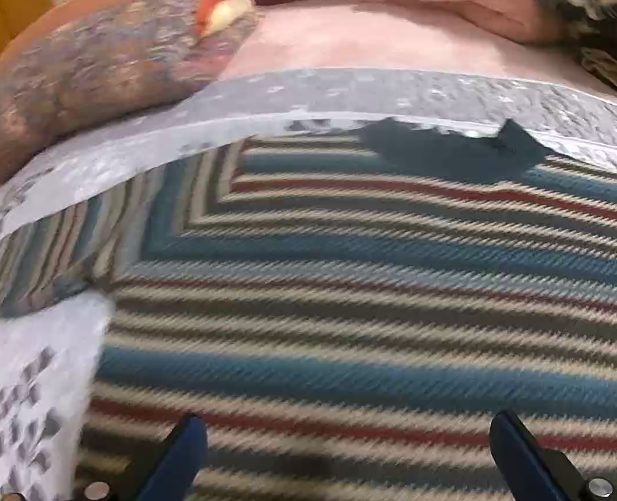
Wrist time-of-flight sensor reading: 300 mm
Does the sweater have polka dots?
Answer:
No, it has stripes.
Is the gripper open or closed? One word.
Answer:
Open
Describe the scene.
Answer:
A striped knit garment in blue, cream, brown and red lies spread out on a patterned grey and white cloth. Behind it are a pale pink surface and a rounded, multicoloured patterned item at the upper left. Two dark gripper fingers show at the bottom edge.
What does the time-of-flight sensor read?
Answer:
300 mm
At what distance from the camera does the striped knit sweater at (407, 323) appear? A rough figure will do.
Answer:
0.21m
